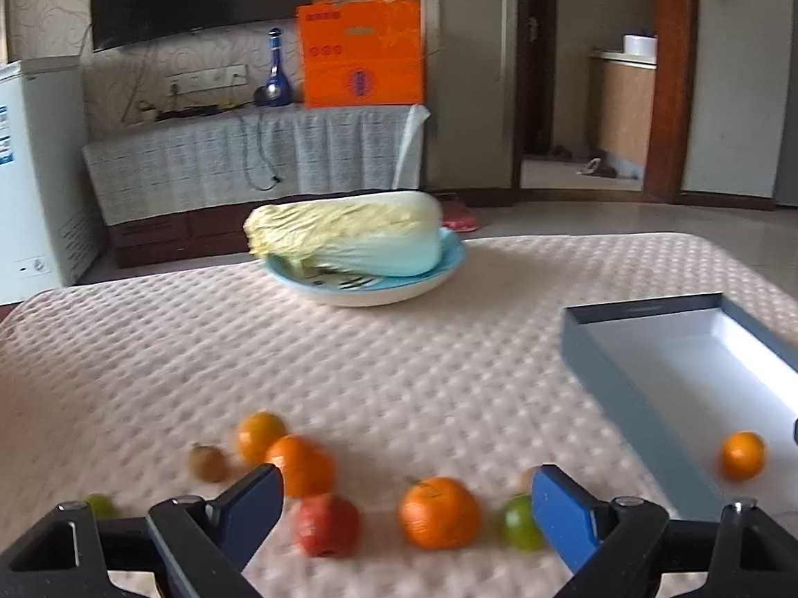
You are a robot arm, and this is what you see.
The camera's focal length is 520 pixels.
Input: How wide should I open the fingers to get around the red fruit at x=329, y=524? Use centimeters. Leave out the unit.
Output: 3.3
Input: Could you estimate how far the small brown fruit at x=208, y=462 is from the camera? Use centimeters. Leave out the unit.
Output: 28.6
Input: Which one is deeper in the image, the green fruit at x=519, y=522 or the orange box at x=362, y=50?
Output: orange box
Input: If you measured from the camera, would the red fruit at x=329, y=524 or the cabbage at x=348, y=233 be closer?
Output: red fruit
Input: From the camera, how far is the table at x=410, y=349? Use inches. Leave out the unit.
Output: 16.4
